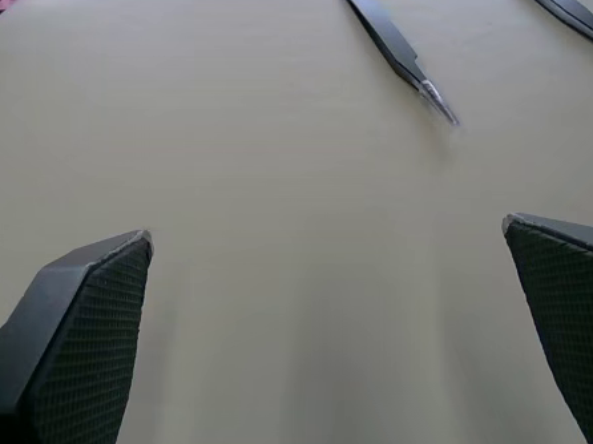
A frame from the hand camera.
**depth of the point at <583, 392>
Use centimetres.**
Approx. 8.0 centimetres.

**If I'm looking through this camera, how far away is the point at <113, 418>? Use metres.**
Approx. 0.080 metres.

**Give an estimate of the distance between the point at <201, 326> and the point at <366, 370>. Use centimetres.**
Approx. 4.3 centimetres.

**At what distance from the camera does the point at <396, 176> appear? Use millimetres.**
Approx. 174 millimetres.

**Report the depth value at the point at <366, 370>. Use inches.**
Approx. 5.1 inches.

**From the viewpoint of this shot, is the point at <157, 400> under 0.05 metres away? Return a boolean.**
False

